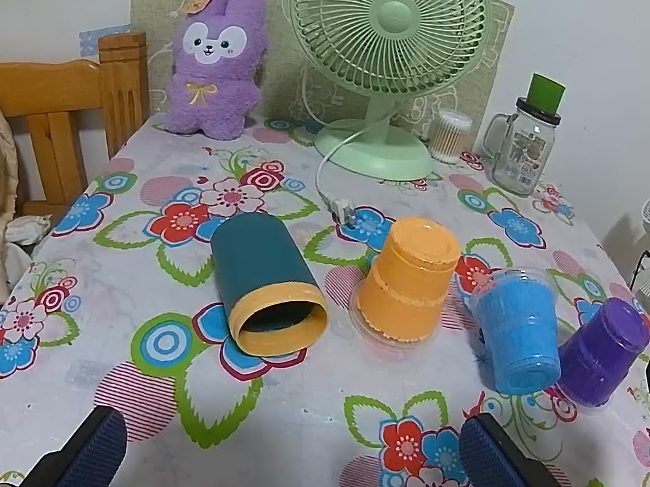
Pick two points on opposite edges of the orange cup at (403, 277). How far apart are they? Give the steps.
Real size ≈ 5.9 cm
Endpoints: (373, 261), (444, 301)
Size in pixels = √((444 - 373)² + (301 - 261)²) = 81 px
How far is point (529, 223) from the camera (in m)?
0.471
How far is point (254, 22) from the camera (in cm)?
45.6
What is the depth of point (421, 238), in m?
0.265
